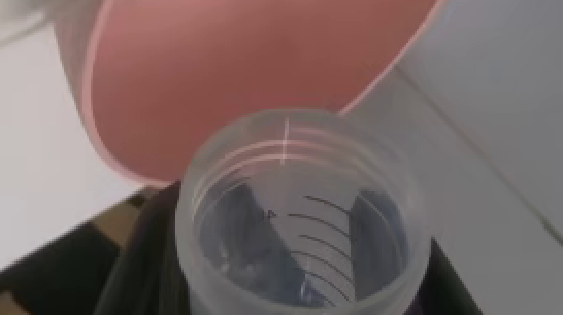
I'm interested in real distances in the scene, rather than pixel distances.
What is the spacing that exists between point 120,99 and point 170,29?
0.044 metres

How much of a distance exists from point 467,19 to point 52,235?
0.818 ft

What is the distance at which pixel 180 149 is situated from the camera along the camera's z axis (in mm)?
254

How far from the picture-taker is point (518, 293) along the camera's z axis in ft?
1.409

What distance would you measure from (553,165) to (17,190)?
0.273 metres

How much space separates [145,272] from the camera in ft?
0.328

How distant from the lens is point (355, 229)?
0.386 feet

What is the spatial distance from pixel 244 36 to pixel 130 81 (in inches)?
2.30

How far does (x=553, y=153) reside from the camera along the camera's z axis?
36.0 centimetres

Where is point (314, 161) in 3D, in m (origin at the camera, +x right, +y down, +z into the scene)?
(0.005, 0.001, 0.115)

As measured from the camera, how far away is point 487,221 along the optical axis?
427 mm

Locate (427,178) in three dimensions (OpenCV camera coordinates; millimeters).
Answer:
(96, 15, 457)

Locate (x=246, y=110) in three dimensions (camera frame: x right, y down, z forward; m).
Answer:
(-0.015, -0.019, 0.279)

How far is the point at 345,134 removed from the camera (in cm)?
11.1

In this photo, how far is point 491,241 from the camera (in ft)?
1.411

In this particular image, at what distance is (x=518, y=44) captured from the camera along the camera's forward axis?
1.127 ft

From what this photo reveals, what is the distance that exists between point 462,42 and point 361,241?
0.284 m

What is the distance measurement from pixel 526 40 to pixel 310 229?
251 mm
